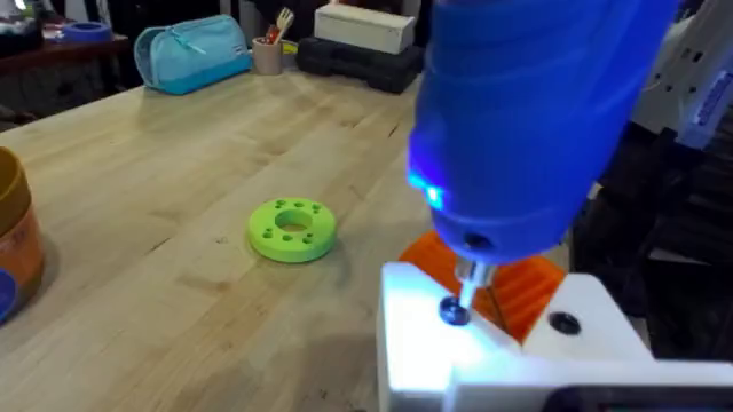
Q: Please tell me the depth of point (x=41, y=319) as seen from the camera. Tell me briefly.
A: Maybe 325 millimetres.
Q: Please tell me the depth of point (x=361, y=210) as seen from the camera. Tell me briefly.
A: Maybe 497 millimetres.
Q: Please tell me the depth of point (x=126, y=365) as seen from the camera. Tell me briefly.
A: Maybe 303 millimetres.
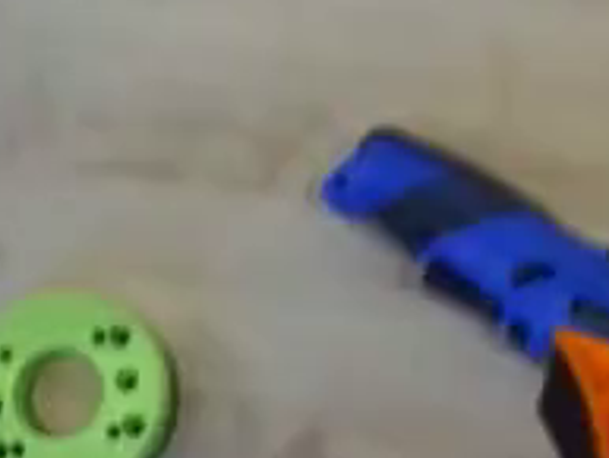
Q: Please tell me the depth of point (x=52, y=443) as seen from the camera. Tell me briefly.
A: Maybe 466 millimetres.
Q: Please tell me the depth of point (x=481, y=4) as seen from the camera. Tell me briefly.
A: Maybe 534 millimetres.
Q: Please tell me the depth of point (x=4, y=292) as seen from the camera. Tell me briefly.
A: Maybe 506 millimetres.
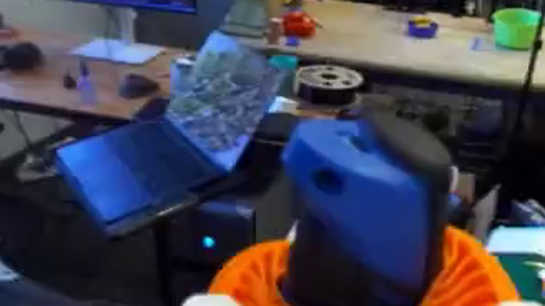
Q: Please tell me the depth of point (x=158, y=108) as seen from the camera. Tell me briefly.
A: Maybe 1699 millimetres.
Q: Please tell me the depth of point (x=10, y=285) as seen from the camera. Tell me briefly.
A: Maybe 546 millimetres.
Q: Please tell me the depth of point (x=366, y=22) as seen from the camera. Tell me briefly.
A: Maybe 2704 millimetres.
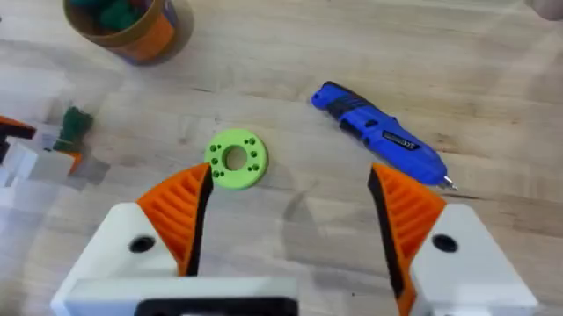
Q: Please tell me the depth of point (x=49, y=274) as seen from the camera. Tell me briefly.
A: Maybe 480 millimetres.
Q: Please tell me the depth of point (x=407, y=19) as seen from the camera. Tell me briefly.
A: Maybe 503 millimetres.
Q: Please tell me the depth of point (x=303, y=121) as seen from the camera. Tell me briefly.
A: Maybe 488 millimetres.
